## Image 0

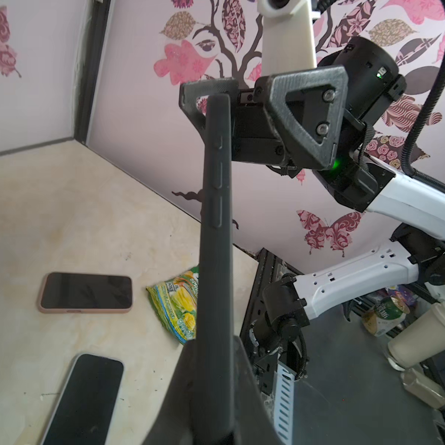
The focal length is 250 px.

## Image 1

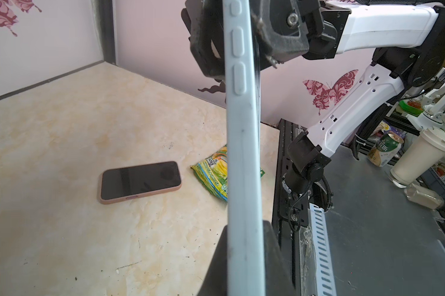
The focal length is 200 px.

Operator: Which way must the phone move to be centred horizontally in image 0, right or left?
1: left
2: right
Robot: 2
